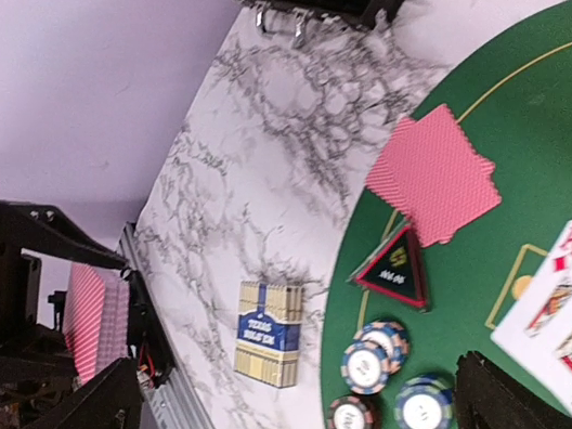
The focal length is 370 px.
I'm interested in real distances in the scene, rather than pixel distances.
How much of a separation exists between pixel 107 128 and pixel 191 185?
0.646 feet

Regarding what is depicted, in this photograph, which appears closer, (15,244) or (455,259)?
(15,244)

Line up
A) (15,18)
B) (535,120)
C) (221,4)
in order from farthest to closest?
1. (221,4)
2. (15,18)
3. (535,120)

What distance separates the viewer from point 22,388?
2210mm

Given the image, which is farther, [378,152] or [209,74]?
[209,74]

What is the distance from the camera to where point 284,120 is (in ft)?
1.267

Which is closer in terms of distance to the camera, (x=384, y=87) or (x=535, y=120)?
(x=535, y=120)

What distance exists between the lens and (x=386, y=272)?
0.847 ft

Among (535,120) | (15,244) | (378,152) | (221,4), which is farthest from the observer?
(221,4)

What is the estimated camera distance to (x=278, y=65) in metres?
0.412

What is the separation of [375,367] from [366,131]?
188mm

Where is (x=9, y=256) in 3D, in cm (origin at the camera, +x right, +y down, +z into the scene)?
(-16.6, 2.7, 18.1)

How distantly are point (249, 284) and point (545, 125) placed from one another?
0.916 feet

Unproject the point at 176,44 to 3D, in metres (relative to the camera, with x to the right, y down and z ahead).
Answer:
(-0.176, -0.266, 0.533)

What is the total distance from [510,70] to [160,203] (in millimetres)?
510

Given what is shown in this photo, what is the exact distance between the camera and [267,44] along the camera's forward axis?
43.9cm

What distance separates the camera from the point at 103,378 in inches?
3.18

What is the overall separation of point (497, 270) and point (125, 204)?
0.624 m

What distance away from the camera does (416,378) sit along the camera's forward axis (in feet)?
0.721

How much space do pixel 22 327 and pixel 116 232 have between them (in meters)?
0.498

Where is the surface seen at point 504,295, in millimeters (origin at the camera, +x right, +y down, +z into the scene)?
(134, 51, 200)

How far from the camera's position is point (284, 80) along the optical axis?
0.399 meters

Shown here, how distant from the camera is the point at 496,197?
0.213 meters
